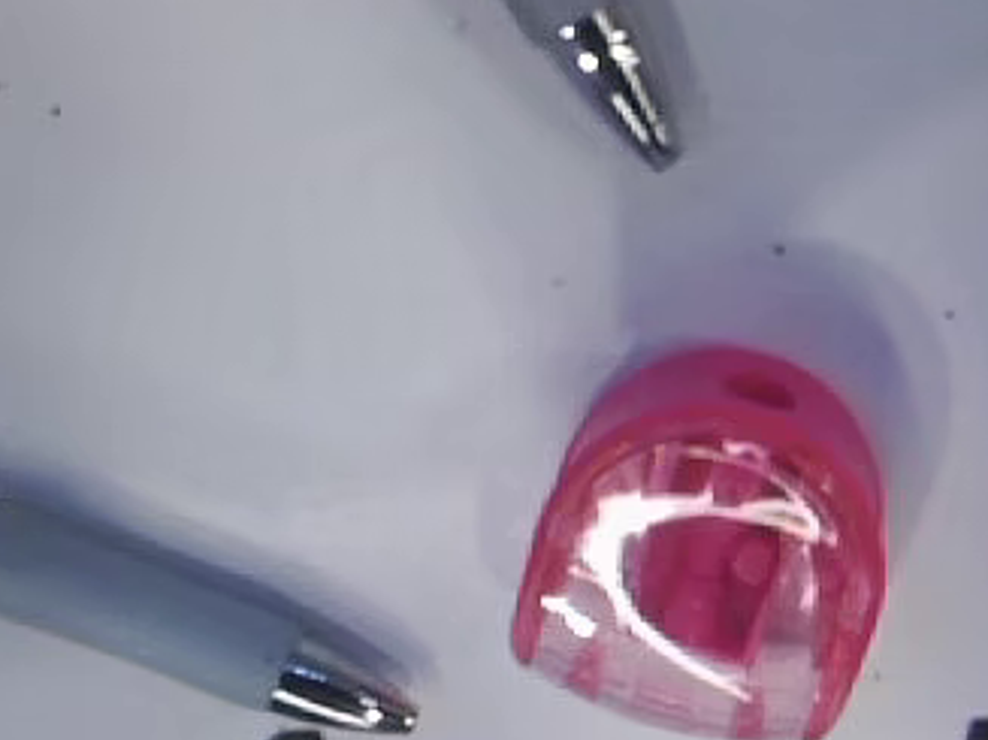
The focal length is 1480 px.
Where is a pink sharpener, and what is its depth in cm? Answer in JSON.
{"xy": [705, 581], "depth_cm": 15.0}
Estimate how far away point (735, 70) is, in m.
0.145
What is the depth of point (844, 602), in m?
0.149
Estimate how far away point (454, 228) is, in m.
0.156
